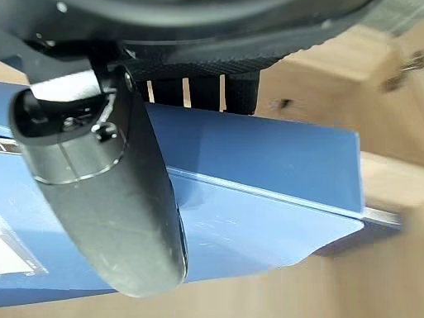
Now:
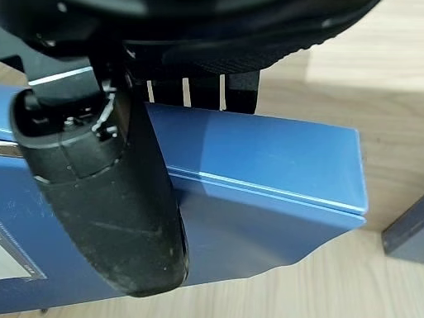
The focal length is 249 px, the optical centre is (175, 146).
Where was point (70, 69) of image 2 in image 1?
moved
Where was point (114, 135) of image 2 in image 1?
on the gripper
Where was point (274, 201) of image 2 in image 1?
moved
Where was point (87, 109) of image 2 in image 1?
on the gripper
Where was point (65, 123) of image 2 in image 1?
on the gripper
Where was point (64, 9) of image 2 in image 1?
on the gripper
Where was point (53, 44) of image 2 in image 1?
on the gripper
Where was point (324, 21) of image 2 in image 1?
on the gripper
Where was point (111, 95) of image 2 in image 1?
on the gripper
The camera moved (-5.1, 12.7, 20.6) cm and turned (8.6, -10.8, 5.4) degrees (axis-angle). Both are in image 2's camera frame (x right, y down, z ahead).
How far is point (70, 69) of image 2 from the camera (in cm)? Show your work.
Same point in image 1: it moved, so can't triangulate
Depth: about 5.6 cm
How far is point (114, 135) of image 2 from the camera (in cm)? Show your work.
Same point in image 1: it moves with the camera, so can't triangulate
Depth: about 5.8 cm
